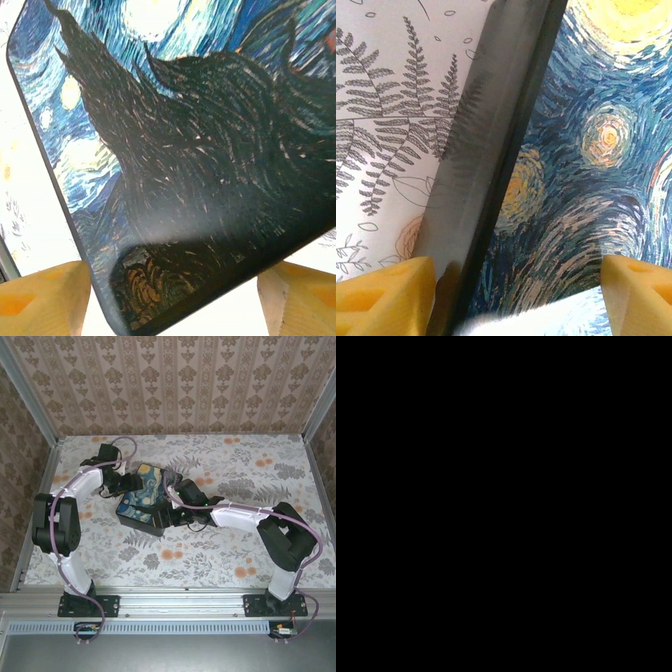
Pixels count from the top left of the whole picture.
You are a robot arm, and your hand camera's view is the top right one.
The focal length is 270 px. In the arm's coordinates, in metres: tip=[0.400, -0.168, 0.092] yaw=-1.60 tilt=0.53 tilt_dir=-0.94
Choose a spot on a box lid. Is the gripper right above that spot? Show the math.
Box lid: pixel (623, 140)
Spot straight below the gripper: (517, 268)
Offset right in the image ≈ 0.031 m
Offset up in the image ≈ 0.044 m
Image right, in the arm's axes = (cos(yaw), sin(yaw)) = (cos(-1.60), sin(-1.60)) = (-0.029, -1.000)
Image up, in the arm's axes = (-sin(yaw), cos(yaw)) = (1.000, -0.029)
Move = offset right × image right + offset up × image up = 0.031 × (-0.029, -1.000) + 0.044 × (1.000, -0.029) = (0.043, -0.032) m
New position = tip + move = (0.400, -0.168) + (0.043, -0.032) = (0.443, -0.200) m
Distance to move = √(0.043² + (-0.032)²) = 0.054 m
Lined up (within 0.02 m)? 0.054 ≥ 0.02, so no
